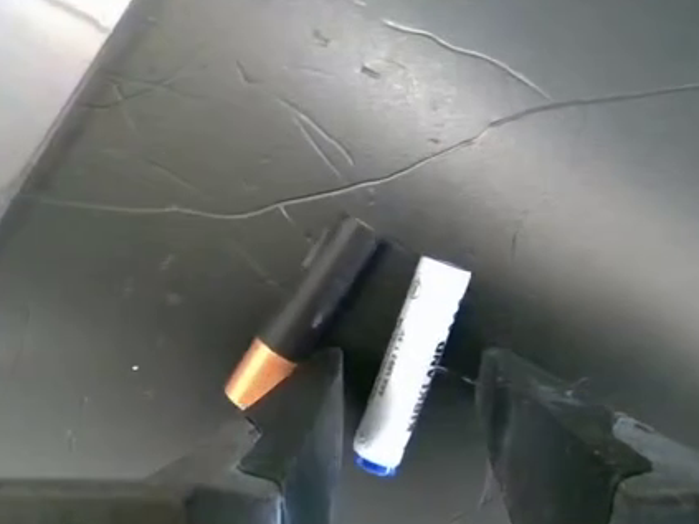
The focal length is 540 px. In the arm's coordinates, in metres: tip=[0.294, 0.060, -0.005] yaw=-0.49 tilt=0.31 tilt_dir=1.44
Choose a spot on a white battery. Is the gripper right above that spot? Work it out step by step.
White battery: at (440, 280)
Where the gripper would land: (411, 375)
Error right in the picture ≈ 0.005 m
Error up in the picture ≈ 0.020 m
Picture right, in the arm's axes = (cos(yaw), sin(yaw)) = (cos(-0.49), sin(-0.49)) = (0.882, -0.471)
Picture up, in the arm's axes = (-sin(yaw), cos(yaw)) = (0.471, 0.882)
Move = error right × picture right + error up × picture up = 0.005 × (0.882, -0.471) + 0.020 × (0.471, 0.882) = (0.014, 0.015) m
Target = tip + move = (0.294, 0.060) + (0.014, 0.015) = (0.308, 0.075) m
Length of the move = √(0.014² + 0.015²) = 0.021 m
Lined up (within 0.02 m)? 0.021 ≥ 0.02, so no
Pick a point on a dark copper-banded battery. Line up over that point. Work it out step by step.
Dark copper-banded battery: at (290, 336)
Where the gripper would land: (411, 375)
Error right in the picture ≈ -0.024 m
Error up in the picture ≈ 0.009 m
Picture right, in the arm's axes = (cos(yaw), sin(yaw)) = (cos(-0.49), sin(-0.49)) = (0.882, -0.471)
Picture up, in the arm's axes = (-sin(yaw), cos(yaw)) = (0.471, 0.882)
Move = error right × picture right + error up × picture up = -0.024 × (0.882, -0.471) + 0.009 × (0.471, 0.882) = (-0.017, 0.019) m
Target = tip + move = (0.294, 0.060) + (-0.017, 0.019) = (0.277, 0.079) m
Length of the move = √((-0.017)² + 0.019²) = 0.025 m
Lined up before moving (within 0.02 m)? 0.025 ≥ 0.02, so no
